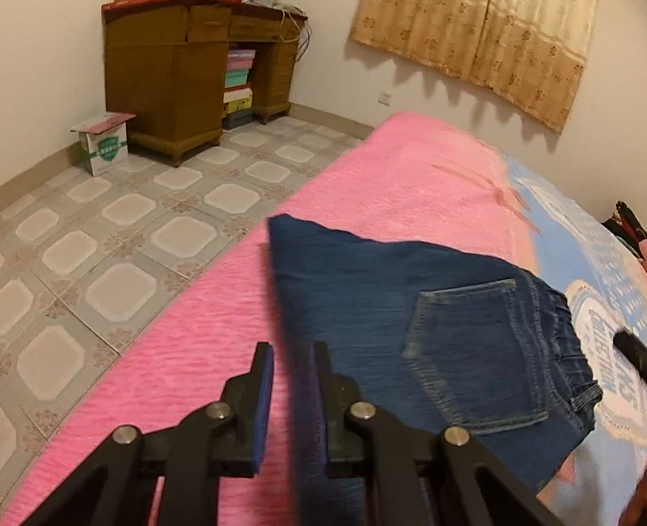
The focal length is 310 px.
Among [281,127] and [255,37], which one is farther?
[281,127]

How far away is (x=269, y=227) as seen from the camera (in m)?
0.263

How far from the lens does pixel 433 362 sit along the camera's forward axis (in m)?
0.177

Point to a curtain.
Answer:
(475, 18)

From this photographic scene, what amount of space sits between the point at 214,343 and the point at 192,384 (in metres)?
0.033

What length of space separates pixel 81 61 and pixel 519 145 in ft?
8.080

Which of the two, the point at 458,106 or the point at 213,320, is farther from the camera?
the point at 458,106

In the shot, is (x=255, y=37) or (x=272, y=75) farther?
(x=272, y=75)

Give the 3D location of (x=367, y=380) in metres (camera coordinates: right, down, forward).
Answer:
(0.026, 0.066, 0.163)

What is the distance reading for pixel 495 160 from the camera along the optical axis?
2.500 ft

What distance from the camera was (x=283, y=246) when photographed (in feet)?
0.791

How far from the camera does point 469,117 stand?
162.7 centimetres

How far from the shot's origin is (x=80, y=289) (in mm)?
645

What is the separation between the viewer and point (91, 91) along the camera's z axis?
96.7 centimetres

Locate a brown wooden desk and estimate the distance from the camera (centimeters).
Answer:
(194, 68), 98.3 centimeters

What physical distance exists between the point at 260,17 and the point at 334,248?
62.03 inches

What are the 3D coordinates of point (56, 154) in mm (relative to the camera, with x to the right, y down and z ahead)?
(-1196, -518, 928)

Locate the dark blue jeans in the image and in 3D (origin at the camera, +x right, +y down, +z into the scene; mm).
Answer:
(406,327), at (55, 42, 194)

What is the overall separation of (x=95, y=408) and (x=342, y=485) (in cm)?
15.3

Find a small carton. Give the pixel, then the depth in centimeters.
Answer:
(104,143), 98.3 centimeters

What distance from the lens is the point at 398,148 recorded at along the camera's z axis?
1.773 feet
